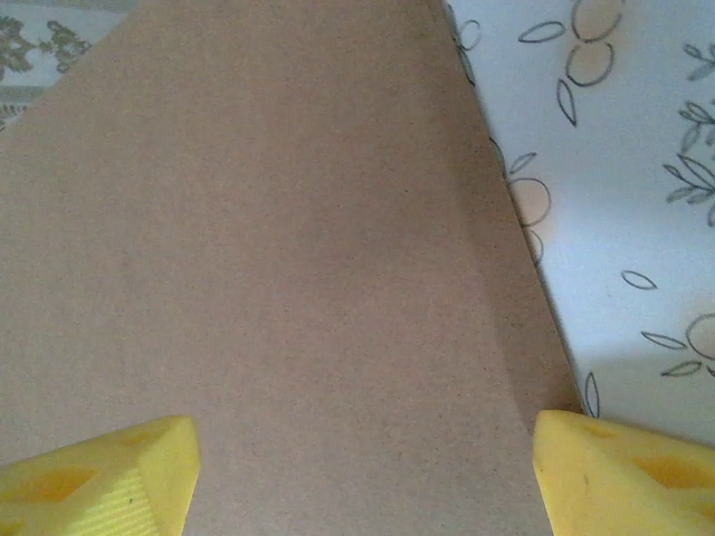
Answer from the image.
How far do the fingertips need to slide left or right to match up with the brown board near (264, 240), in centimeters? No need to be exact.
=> The horizontal offset in the image from the tool tip to the brown board near (264, 240) is 3 cm left.
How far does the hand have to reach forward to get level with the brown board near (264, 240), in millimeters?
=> Moving straight along its axis, the tool tip reaches the level of the brown board near (264, 240) after 65 mm.
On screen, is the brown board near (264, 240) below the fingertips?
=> No.
